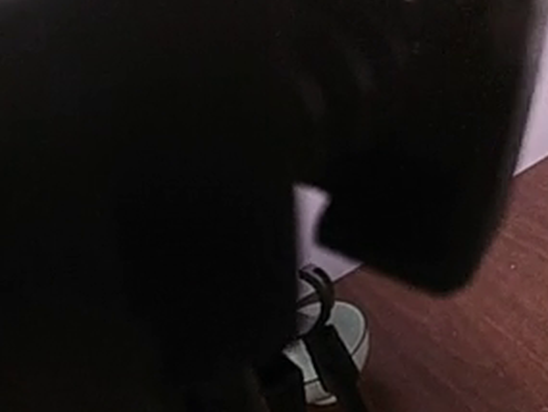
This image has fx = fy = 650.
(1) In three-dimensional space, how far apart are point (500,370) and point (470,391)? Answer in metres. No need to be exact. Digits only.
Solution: 0.03
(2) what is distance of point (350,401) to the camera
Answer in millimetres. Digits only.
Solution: 405
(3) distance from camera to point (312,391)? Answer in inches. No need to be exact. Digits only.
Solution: 21
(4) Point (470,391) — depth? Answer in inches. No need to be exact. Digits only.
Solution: 20
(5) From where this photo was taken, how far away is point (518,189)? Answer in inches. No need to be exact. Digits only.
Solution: 30
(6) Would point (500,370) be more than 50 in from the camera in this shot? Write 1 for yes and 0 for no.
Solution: 0
